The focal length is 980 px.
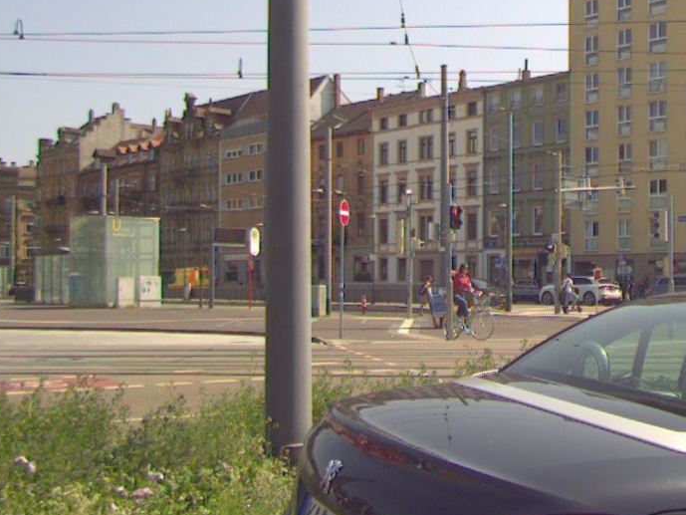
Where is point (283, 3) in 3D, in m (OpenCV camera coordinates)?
(-0.35, -1.50, 6.16)

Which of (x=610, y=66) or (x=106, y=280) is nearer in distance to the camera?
(x=106, y=280)

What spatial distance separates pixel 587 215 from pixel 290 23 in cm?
6872

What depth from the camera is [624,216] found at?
69.5 metres

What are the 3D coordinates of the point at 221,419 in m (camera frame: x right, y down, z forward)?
(-0.90, 1.19, 7.69)

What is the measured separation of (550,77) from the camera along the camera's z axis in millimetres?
75358

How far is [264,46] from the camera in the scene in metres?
6.09

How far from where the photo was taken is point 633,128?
226ft

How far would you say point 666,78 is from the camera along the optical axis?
66.7 m

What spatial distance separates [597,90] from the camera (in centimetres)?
7143

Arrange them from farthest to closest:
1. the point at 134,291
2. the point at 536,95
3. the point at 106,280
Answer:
the point at 536,95
the point at 106,280
the point at 134,291

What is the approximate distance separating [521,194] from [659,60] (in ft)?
51.5

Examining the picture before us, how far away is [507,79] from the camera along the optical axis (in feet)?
258

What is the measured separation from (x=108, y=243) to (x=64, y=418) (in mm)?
43004

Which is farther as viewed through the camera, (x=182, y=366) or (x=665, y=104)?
(x=665, y=104)

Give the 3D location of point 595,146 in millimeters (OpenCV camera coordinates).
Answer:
(18901, -7982, 71470)

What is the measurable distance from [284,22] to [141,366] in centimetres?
1056

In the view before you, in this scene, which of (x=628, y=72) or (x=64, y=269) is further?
(x=628, y=72)

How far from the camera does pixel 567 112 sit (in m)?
73.7

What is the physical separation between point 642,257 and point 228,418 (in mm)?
64608

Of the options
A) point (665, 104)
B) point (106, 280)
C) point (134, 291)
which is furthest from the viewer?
point (665, 104)

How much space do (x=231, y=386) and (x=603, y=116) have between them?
67.1 meters

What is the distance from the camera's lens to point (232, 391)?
7.97 m
